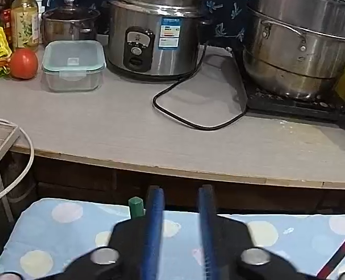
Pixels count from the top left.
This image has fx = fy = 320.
Prompt: Is it the spot at (x=35, y=39) or the spot at (x=51, y=182) that's closer to the camera?
[1] the spot at (x=51, y=182)
[2] the spot at (x=35, y=39)
Response: [1]

Prompt: How far off is the spot at (x=31, y=192) from whoever took this picture?
[1] 6 inches
[2] 29 inches
[3] 13 inches
Response: [2]

Prompt: does the spot at (x=1, y=169) sit further than 10 inches away from the lens
[1] No
[2] Yes
Response: [2]

Prompt: Would the spot at (x=325, y=28) be farther from the viewpoint than the spot at (x=263, y=232)?
[1] No
[2] Yes
Response: [2]

Prompt: camera to the spot at (x=62, y=266) distance pls
[1] 8 inches
[2] 16 inches
Response: [2]

